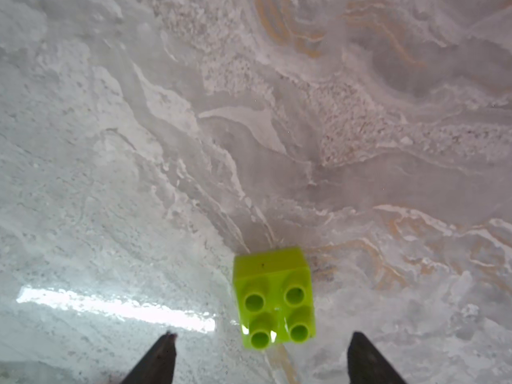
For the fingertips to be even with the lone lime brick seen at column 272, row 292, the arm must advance 0.02 m.
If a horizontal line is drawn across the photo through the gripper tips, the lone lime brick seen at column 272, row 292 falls above it.
